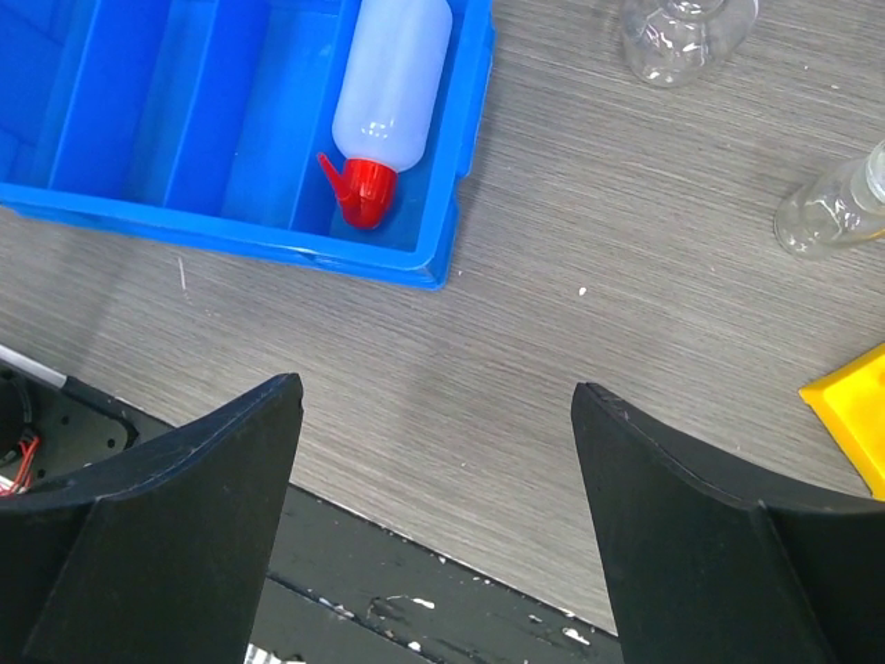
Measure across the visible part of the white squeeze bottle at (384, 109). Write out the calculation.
True size ≈ 5.6 cm
Edges: (340, 97), (431, 122)
Size in the image = √((431 − 340)² + (122 − 97)²) = 94 px
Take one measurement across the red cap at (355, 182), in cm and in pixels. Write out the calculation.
True size ≈ 3.8 cm
Edges: (348, 222), (359, 160)
Size in the image = √((359 − 348)² + (222 − 160)²) = 63 px
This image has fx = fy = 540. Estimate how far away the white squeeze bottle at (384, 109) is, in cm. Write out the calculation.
Distance = focal length × true size / size in the image = 540 × 5.6 / 94 = 32.2 cm
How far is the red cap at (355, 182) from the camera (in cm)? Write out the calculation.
Distance = focal length × true size / size in the image = 540 × 3.8 / 63 = 32.6 cm
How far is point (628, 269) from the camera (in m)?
0.346
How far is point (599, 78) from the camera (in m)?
0.361
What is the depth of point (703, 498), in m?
0.076
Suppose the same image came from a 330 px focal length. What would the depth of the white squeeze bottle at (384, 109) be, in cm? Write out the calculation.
Distance = focal length × true size / size in the image = 330 × 5.6 / 94 = 19.7 cm
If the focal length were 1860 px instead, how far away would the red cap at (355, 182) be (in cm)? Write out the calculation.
Distance = focal length × true size / size in the image = 1860 × 3.8 / 63 = 112.2 cm
